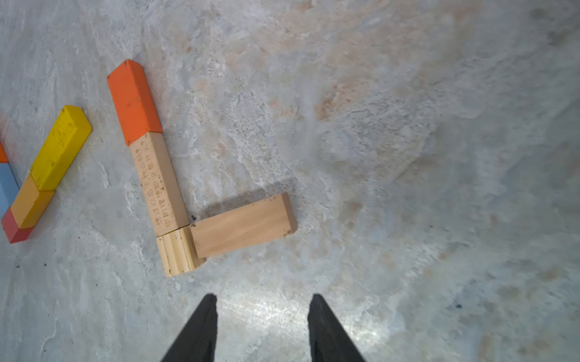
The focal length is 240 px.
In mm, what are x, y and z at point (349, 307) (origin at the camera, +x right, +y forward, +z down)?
(35, 155, 73)

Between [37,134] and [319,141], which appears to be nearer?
[319,141]

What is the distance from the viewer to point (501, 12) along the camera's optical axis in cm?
12.5

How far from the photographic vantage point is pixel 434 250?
141mm

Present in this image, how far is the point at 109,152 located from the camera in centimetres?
20.9

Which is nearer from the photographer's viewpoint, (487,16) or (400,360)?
(487,16)

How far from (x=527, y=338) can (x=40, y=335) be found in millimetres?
448

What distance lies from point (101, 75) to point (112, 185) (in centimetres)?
10.0

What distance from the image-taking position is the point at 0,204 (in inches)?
9.75

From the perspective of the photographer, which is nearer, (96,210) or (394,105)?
(394,105)

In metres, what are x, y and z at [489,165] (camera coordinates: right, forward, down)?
(0.099, 0.131, -0.008)

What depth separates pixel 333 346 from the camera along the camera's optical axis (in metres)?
0.07

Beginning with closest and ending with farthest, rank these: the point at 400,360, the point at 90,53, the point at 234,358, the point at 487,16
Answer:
the point at 487,16
the point at 400,360
the point at 234,358
the point at 90,53

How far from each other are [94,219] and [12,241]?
13.5cm

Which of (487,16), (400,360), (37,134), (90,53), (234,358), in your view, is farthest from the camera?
(37,134)

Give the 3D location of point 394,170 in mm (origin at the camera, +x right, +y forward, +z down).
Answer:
(59, 143, -6)

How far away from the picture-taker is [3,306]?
11.26 inches

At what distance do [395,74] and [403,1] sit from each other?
0.120ft

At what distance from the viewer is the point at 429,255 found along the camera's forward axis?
0.14 m

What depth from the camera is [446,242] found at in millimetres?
139

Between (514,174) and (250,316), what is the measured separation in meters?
0.17

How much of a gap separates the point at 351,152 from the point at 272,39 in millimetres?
88

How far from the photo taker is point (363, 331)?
154 mm
